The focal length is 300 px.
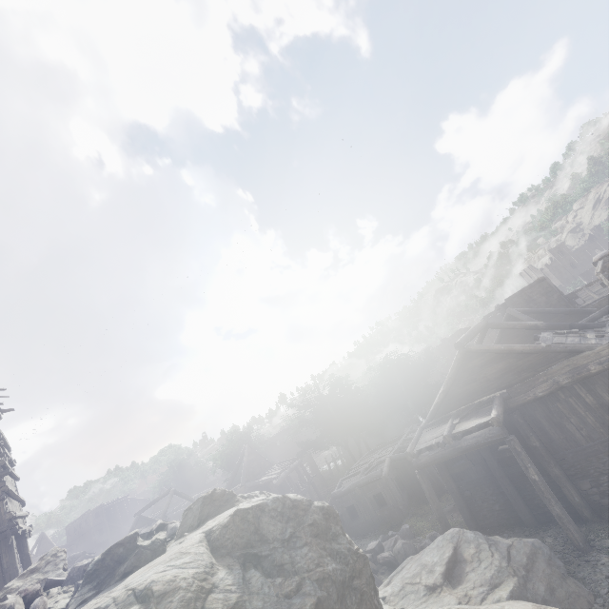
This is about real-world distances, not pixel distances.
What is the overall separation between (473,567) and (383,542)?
619 cm

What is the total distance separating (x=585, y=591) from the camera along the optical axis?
344 inches

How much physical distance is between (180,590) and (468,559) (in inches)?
414

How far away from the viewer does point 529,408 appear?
1323 cm

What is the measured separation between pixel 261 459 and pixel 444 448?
2415 centimetres

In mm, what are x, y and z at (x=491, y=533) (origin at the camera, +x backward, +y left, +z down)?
(-13727, -8429, 10316)

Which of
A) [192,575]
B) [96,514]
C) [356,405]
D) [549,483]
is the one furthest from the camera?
[96,514]

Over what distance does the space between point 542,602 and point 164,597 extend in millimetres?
10742

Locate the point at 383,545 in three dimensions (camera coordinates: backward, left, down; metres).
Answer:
(-14.83, -3.87, 11.75)

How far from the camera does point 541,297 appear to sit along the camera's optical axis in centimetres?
3083

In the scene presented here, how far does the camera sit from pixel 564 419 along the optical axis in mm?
12344

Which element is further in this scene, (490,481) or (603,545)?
(490,481)

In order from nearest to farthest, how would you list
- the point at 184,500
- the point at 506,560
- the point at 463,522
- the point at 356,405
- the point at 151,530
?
1. the point at 151,530
2. the point at 506,560
3. the point at 463,522
4. the point at 356,405
5. the point at 184,500

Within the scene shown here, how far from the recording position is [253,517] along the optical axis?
6.33 meters

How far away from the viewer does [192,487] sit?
203ft

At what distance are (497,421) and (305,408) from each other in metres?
30.2

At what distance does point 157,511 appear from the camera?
163 feet

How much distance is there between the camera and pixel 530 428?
42.9 ft

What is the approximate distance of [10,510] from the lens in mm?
11859

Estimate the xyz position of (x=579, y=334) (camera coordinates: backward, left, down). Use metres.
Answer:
(-13.89, -12.52, 1.37)

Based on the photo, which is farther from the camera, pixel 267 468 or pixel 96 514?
pixel 96 514

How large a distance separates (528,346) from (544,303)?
2291 centimetres
